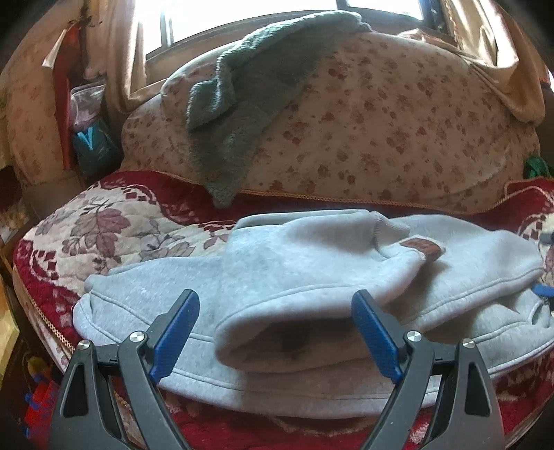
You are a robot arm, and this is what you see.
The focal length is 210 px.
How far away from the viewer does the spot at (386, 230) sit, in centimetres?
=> 22.7 cm
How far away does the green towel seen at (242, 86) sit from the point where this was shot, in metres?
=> 0.456 m
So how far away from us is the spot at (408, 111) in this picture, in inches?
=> 16.0 in
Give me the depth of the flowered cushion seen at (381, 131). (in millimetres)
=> 431 mm
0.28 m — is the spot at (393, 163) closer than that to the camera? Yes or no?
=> no
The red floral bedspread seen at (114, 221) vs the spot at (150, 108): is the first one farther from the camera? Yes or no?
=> no
